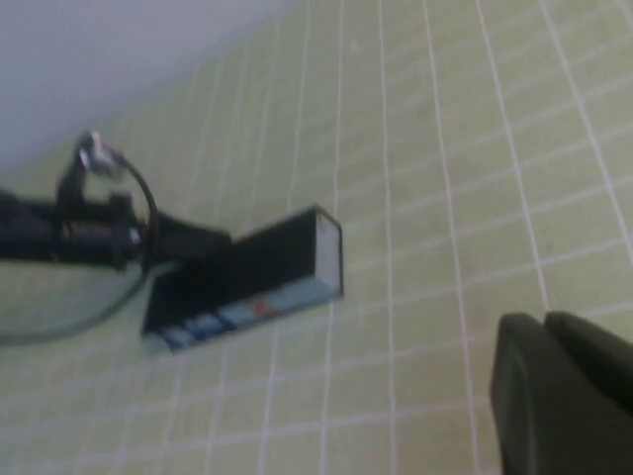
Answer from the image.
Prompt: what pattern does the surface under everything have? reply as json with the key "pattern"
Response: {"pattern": "grid of pale lines"}

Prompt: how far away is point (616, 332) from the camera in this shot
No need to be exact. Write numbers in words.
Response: three hundred thirteen millimetres

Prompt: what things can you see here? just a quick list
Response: a dark-topped box, a black robotic gripper with a cable, a tiled surface, a dark rounded thing at the lower right

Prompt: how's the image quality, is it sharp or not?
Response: blurry and a bit dim

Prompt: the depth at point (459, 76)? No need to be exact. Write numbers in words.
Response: four hundred ninety-four millimetres

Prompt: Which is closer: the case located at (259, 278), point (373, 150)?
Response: the case located at (259, 278)

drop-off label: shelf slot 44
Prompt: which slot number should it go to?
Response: slot 44

